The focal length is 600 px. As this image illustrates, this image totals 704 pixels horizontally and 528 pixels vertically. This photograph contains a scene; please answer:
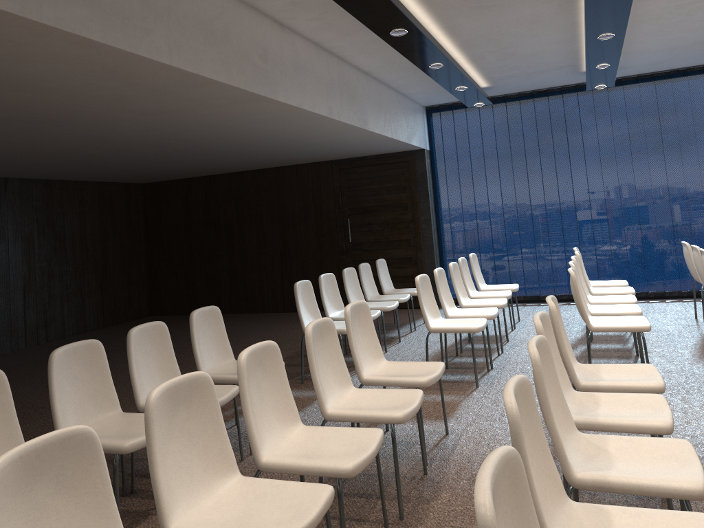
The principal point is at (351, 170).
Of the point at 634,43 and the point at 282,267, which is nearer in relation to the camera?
the point at 634,43

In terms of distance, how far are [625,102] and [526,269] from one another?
9.18 ft

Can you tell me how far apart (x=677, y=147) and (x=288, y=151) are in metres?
5.38

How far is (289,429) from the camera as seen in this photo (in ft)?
9.18

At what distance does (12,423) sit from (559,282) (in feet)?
24.9

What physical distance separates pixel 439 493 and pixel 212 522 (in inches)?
58.9

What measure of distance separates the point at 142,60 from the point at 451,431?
3.05m

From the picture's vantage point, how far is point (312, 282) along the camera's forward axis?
392 inches

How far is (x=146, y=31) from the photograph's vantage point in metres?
3.50

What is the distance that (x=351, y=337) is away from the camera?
3717 millimetres

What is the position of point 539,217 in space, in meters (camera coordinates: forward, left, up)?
(8.93, -2.78, -0.69)

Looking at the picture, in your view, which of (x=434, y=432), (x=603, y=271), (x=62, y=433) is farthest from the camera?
(x=603, y=271)

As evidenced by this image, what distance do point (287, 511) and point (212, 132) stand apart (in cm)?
463

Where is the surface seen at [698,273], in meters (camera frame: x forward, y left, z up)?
(6.17, -3.54, -1.05)

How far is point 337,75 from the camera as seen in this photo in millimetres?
6265

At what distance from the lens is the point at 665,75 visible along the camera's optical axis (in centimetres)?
841

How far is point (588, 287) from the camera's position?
6324 mm

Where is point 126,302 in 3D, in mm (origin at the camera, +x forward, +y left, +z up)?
(10587, 3968, -2305)

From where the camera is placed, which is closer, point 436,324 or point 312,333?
point 312,333

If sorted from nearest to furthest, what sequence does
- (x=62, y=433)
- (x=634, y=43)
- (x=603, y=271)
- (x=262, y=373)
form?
(x=62, y=433) → (x=262, y=373) → (x=634, y=43) → (x=603, y=271)

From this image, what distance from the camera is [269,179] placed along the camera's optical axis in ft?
33.9

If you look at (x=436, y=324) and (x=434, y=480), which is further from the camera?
(x=436, y=324)

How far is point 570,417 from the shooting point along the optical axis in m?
2.49
